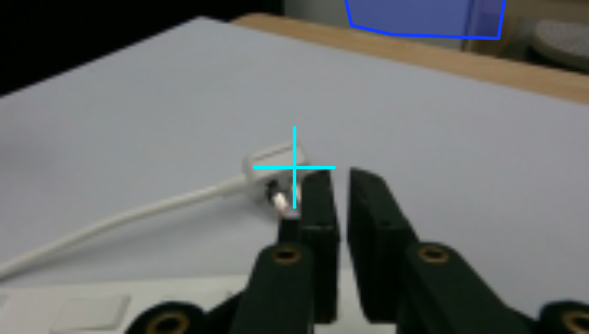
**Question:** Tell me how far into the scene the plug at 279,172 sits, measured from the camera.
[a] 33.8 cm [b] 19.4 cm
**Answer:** b

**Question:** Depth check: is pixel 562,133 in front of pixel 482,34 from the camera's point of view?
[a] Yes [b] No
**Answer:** a

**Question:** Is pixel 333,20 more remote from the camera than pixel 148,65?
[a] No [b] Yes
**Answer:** b

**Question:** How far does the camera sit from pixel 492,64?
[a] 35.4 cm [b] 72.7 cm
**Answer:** a

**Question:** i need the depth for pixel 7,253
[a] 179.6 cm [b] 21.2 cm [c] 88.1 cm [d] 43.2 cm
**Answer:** b

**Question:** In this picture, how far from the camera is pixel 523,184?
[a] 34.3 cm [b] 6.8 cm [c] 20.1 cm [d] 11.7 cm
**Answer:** c

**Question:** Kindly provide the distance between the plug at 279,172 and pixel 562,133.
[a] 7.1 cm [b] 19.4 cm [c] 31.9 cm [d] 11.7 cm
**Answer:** b

